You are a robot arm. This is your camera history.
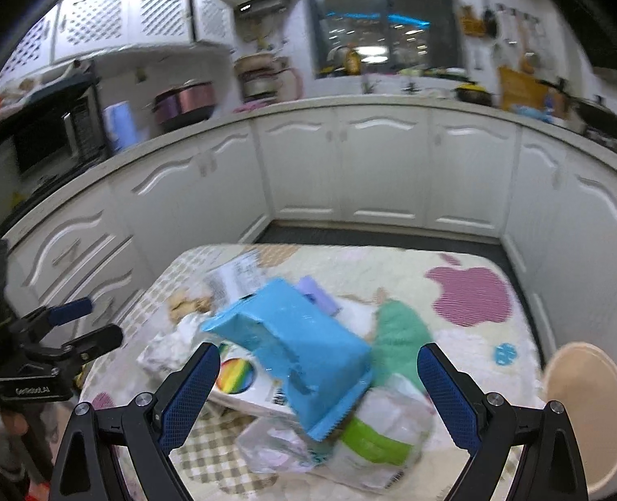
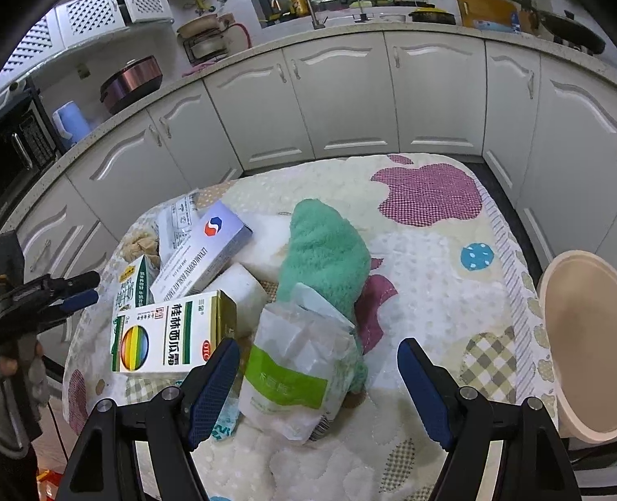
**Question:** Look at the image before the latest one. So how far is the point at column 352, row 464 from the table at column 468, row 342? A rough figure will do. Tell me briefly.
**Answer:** About 18 cm, straight-line.

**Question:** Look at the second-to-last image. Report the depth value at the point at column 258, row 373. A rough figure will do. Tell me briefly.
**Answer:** 17 cm, roughly.

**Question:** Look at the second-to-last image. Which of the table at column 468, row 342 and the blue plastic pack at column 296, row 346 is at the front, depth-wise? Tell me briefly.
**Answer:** The blue plastic pack, I think.

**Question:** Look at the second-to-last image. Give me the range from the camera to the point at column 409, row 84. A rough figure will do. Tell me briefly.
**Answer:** Its depth is about 123 cm.

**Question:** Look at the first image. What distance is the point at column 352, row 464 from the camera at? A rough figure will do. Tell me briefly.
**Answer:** 13 cm.

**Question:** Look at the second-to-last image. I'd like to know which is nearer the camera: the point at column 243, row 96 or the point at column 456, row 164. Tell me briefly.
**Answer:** The point at column 456, row 164.

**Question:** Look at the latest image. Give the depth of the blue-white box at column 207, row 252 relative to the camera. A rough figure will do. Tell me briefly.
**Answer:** Looks like 20 cm.

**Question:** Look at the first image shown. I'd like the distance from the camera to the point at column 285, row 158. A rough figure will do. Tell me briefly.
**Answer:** I'd estimate 133 cm.

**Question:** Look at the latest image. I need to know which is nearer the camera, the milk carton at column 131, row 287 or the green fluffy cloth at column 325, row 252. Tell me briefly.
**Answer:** Looks like the green fluffy cloth.

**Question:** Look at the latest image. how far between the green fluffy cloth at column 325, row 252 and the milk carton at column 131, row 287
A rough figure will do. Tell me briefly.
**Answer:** About 20 cm.

